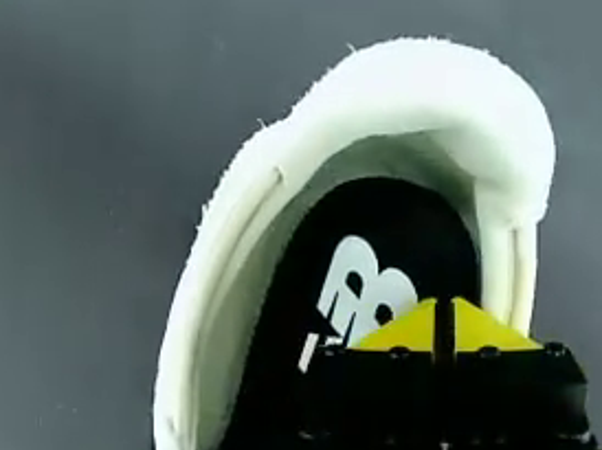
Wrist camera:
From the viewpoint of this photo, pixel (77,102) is 177 mm away.
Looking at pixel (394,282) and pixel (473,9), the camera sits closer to pixel (394,282).
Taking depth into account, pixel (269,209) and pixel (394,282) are 43 mm apart.
